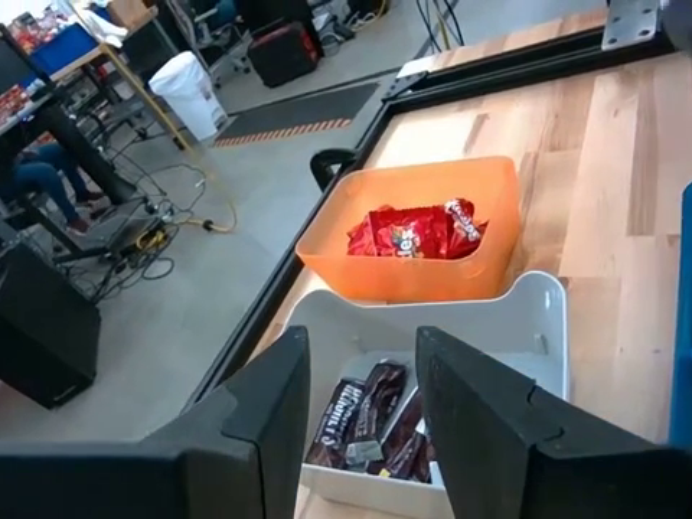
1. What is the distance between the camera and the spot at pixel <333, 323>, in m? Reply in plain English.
0.38 metres from the camera.
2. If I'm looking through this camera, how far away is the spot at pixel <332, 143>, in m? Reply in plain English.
Around 2.91 metres.
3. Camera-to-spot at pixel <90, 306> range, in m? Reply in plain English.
Estimated at 2.58 metres.
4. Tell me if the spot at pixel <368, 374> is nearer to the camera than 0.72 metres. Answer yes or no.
Yes
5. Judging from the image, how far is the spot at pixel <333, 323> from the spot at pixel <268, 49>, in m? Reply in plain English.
About 4.21 metres, straight-line.
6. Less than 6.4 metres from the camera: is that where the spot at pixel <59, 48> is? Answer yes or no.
Yes
